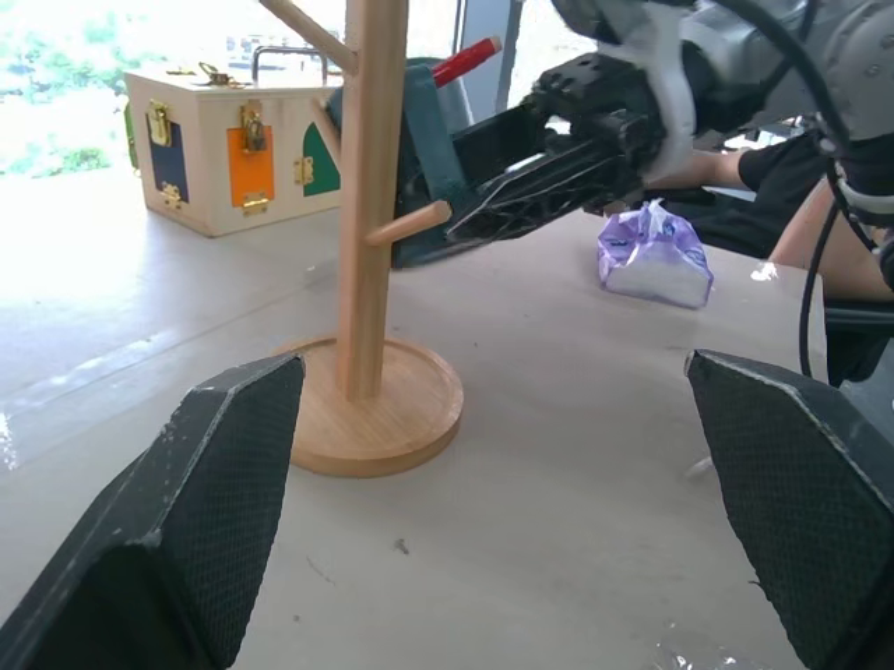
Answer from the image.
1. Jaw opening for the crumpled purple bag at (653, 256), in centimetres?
10.2
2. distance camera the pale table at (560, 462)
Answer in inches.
11.4
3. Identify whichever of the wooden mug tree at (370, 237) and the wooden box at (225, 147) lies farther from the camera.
wooden box
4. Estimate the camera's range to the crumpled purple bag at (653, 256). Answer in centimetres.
47.8
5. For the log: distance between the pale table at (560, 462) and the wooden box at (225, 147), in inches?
15.3
